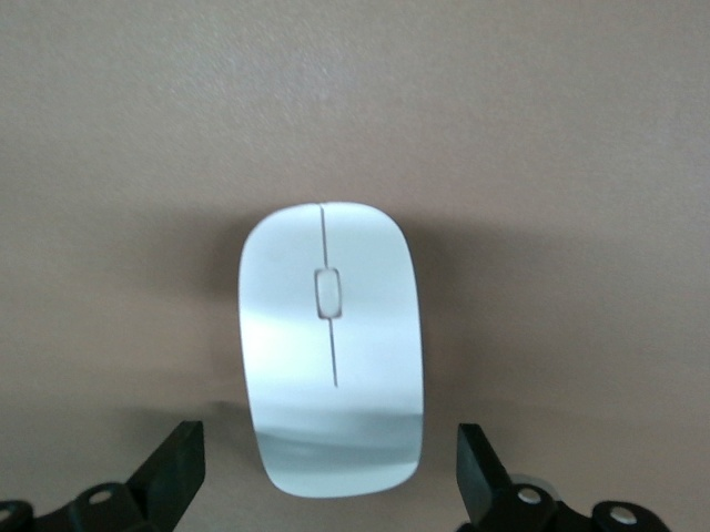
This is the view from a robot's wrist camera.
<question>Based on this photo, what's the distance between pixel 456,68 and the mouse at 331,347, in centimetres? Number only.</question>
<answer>10.1</answer>
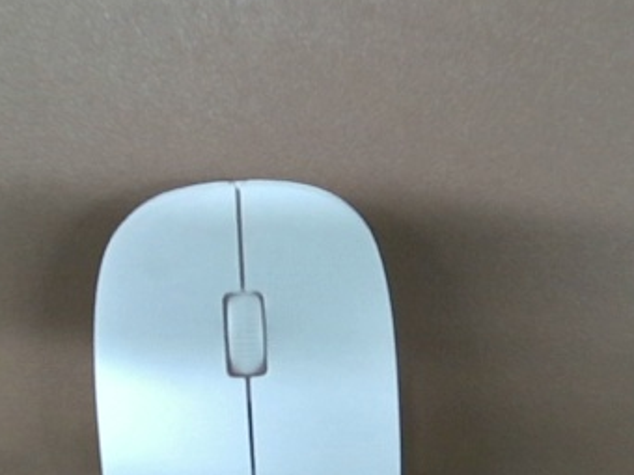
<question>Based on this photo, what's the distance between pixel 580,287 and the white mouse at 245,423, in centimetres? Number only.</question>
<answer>8.0</answer>
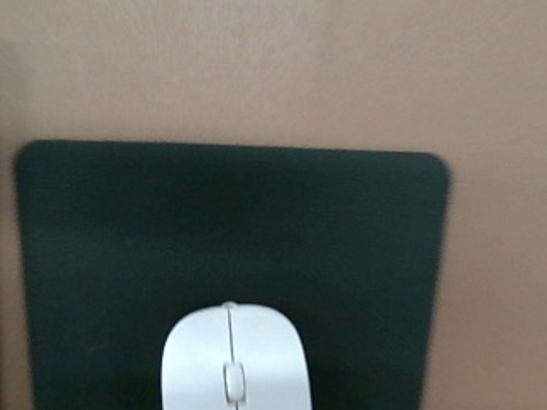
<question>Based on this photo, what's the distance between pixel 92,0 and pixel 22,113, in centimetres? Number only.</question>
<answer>4.6</answer>
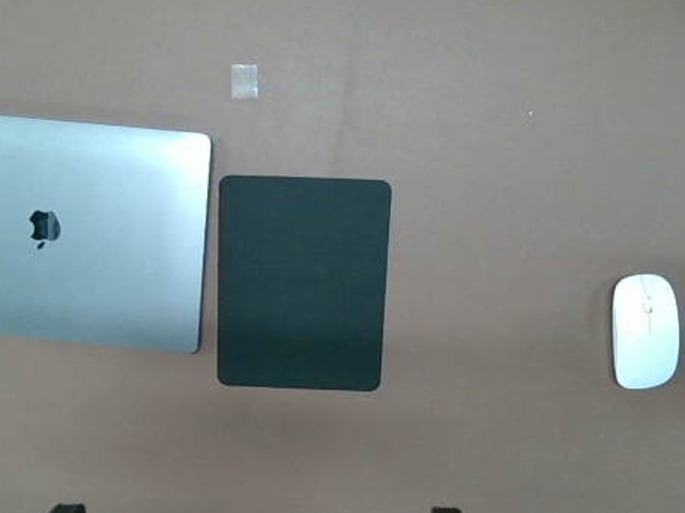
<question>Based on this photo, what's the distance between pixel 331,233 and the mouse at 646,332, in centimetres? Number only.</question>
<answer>31.1</answer>
